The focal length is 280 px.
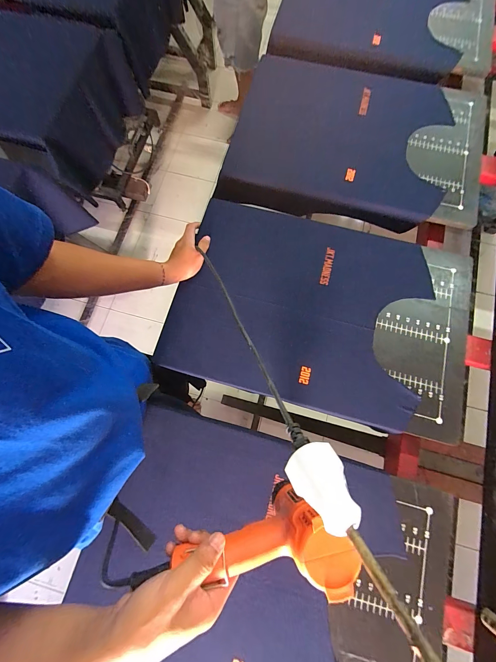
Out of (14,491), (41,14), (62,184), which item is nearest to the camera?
(14,491)

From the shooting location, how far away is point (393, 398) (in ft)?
1.733

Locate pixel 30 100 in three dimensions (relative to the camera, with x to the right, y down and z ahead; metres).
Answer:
(-0.806, -0.855, 1.020)

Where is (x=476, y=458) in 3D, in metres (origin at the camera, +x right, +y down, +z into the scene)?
(0.489, 0.273, 0.593)

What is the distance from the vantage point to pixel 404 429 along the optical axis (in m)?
0.512

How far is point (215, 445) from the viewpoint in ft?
1.706

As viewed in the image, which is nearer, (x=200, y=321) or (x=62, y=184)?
(x=200, y=321)

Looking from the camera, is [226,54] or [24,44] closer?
[24,44]

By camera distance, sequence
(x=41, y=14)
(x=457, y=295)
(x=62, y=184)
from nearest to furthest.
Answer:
(x=457, y=295)
(x=62, y=184)
(x=41, y=14)

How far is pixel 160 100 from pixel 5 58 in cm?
132.9

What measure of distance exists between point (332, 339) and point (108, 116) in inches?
46.70

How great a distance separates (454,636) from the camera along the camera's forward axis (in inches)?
17.95

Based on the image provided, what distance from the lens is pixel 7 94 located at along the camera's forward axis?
99.6 cm

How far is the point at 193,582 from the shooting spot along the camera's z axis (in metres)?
0.248

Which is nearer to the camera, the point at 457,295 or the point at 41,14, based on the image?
the point at 457,295

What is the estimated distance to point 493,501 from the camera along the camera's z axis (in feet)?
1.596

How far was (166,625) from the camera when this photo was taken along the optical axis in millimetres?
232

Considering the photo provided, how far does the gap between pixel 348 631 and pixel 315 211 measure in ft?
2.746

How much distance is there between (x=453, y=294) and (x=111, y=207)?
1827 mm

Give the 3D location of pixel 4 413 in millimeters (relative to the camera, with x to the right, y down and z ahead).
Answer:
(-185, 62, 209)

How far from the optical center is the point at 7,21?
0.906 metres

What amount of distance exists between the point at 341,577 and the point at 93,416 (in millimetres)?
292

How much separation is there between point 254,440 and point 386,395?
0.265m
